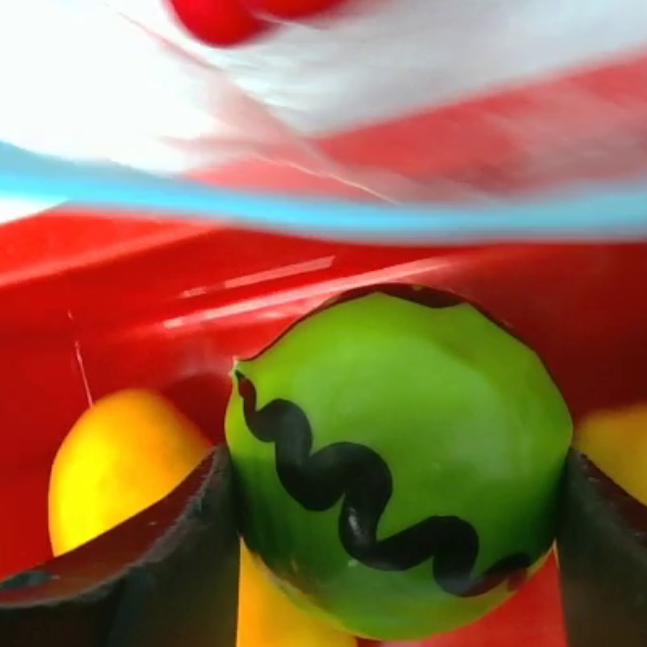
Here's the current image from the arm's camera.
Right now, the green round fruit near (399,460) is 40 mm from the gripper tips.
